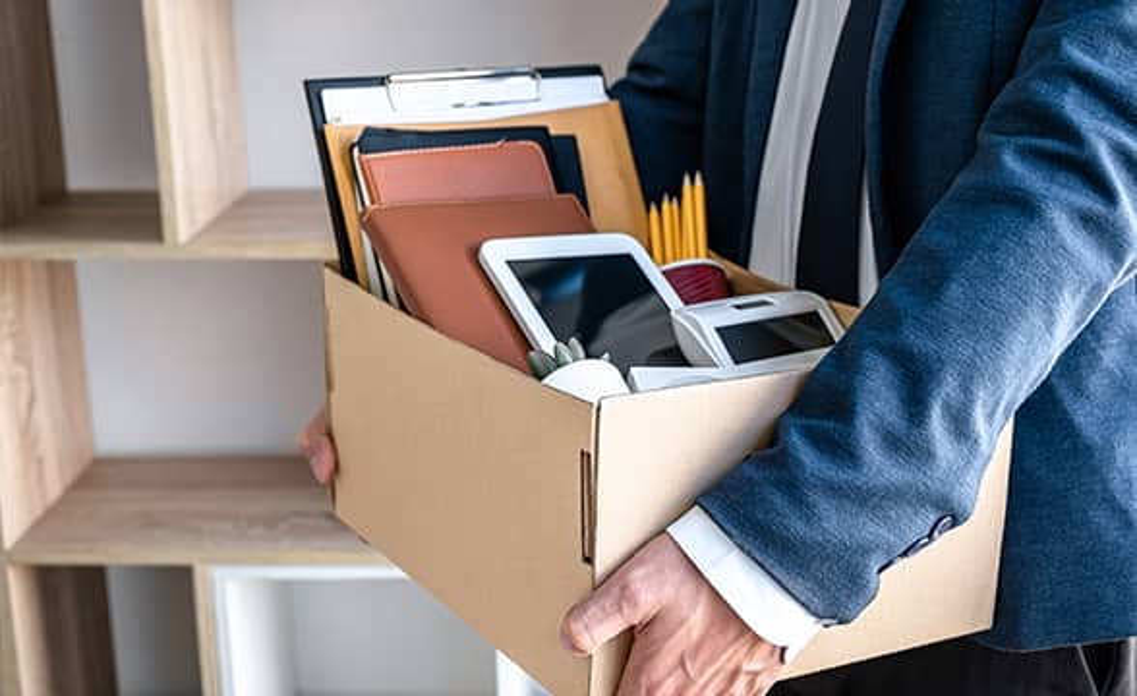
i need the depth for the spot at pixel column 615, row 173 It's roughly 155.0 centimetres from the lens.
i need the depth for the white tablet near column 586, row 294 It's roughly 139.5 centimetres from the lens.
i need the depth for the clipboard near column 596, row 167 It's roughly 154.3 centimetres from the lens.
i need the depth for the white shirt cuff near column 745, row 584 It's roughly 119.9 centimetres from the lens.
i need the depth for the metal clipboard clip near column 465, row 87 It's roughly 153.0 centimetres from the lens.
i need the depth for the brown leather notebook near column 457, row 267 It's roughly 138.4 centimetres from the lens.
